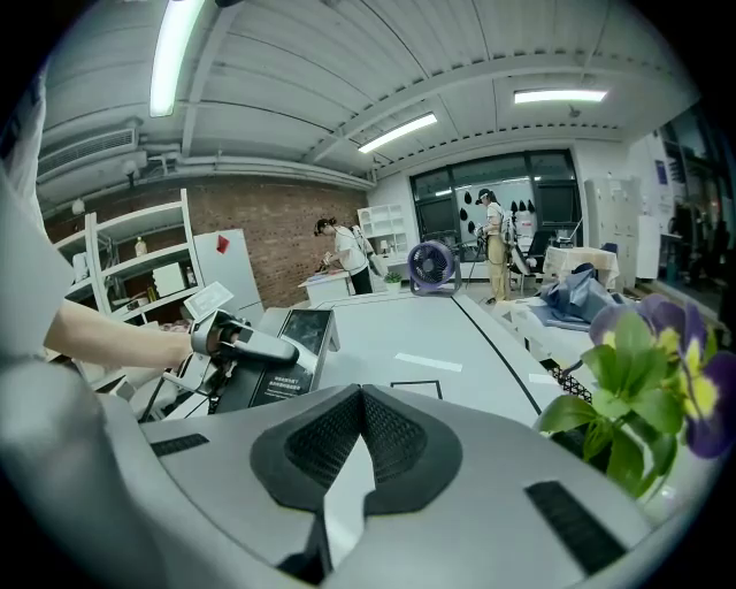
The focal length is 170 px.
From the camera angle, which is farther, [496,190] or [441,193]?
[441,193]

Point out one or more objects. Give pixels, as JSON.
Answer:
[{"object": "plant", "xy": [644, 379]}]

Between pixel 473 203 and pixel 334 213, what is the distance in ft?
9.548

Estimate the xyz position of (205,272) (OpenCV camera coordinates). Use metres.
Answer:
(-1.546, -0.271, 1.330)

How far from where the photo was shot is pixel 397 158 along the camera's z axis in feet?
10.254

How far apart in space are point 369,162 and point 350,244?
252.8 centimetres

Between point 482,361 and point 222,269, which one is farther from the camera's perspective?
point 222,269

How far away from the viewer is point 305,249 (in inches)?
112.50

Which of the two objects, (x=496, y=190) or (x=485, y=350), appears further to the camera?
(x=496, y=190)

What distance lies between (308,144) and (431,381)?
3.370 m

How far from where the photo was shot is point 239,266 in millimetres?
1597

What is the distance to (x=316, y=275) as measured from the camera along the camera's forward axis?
2.369 metres

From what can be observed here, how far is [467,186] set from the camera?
2.976m

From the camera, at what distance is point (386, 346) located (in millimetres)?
335

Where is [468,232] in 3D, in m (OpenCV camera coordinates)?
(2.205, -1.427, 3.256)

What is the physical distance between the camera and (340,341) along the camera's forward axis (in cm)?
39.2

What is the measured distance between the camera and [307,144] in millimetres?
2137

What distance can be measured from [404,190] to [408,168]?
0.503 m
